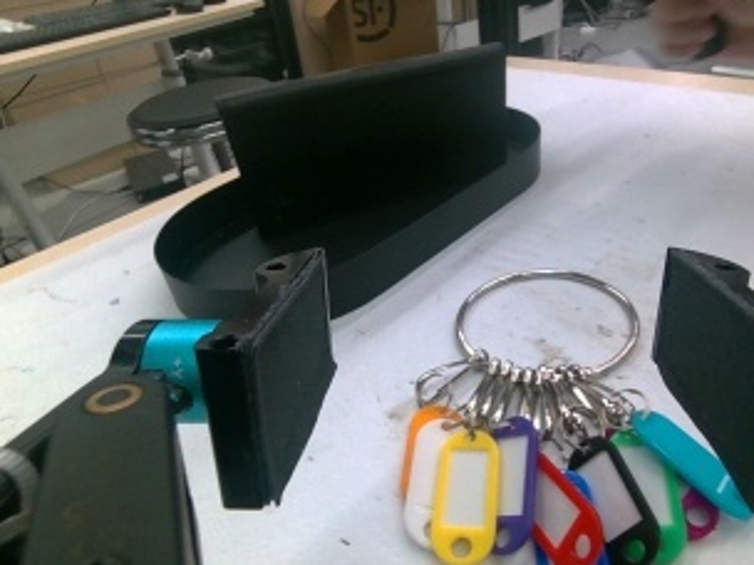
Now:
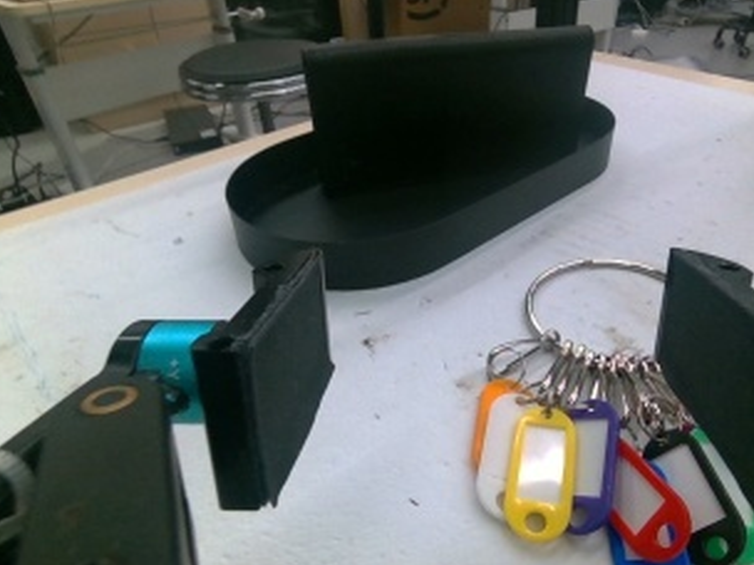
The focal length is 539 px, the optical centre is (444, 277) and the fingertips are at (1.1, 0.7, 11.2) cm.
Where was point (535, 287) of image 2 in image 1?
[466, 307]
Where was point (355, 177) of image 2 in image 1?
[288, 216]
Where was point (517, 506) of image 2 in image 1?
[443, 534]
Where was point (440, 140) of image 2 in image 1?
[368, 169]
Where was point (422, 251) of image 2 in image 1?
[353, 285]
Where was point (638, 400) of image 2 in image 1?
[560, 411]
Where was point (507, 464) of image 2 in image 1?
[433, 492]
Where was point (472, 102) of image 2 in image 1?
[394, 129]
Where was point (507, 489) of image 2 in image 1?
[433, 517]
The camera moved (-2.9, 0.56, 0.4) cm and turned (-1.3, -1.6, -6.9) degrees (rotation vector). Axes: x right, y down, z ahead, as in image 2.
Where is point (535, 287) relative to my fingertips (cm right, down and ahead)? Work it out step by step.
Same point in image 1: (466, 307)
Lens distortion: small
Corrected for the turn = (466, 307) rotated by (1.3, 1.6, 6.9) degrees = (478, 298)
Parallax in x = 478 - 535 = -57 px
Pixels from centre = 478 - 444 = 34 px
Depth = (focal length * move right - pixels from centre * move ahead) / parallax = (539 * (-2.9) - 34 * 0.4) / (-57) = (-1563.1 - 13.6) / (-57) = -1576.7 / (-57) = 27.7 cm
Right of the camera = (x - centre x) * depth / focal length = (535 - 444) * 27.7 / 539 = 4.7 cm
Down from the camera = (y - centre y) * depth / focal length = (287 - 277) * 27.7 / 539 = 0.5 cm
Offset = (right, down, depth) - fingertips = (4.7, 0.5, 27.7) - (1.1, 0.7, 11.2) = (3.6, -0.2, 16.5) cm
Between the fingers? no
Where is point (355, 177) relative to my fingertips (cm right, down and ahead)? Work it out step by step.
Same point in image 1: (288, 216)
Lens distortion: small
Corrected for the turn = (288, 216) rotated by (1.3, 1.6, 6.9) degrees = (313, 187)
Parallax in x = 313 - 355 = -42 px
Pixels from centre = 313 - 444 = -131 px
Depth = (focal length * move right - pixels from centre * move ahead) / parallax = (539 * (-2.9) - (-131) * 0.4) / (-42) = (-1563.1 - (-52.4)) / (-42) = -1510.7 / (-42) = 36.0 cm
Right of the camera = (x - centre x) * depth / focal length = (355 - 444) * 36.0 / 539 = -5.9 cm
Down from the camera = (y - centre y) * depth / focal length = (177 - 277) * 36.0 / 539 = -6.7 cm
Offset = (right, down, depth) - fingertips = (-5.9, -6.7, 36.0) - (1.1, 0.7, 11.2) = (-7.0, -7.4, 24.8) cm
Between the fingers? no
